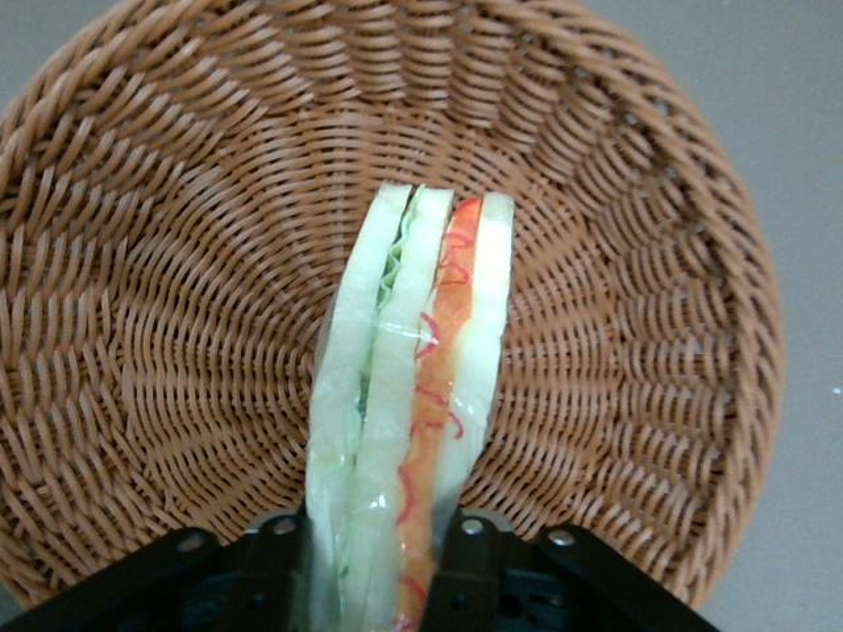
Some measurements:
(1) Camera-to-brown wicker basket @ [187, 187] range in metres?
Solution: 0.207 metres
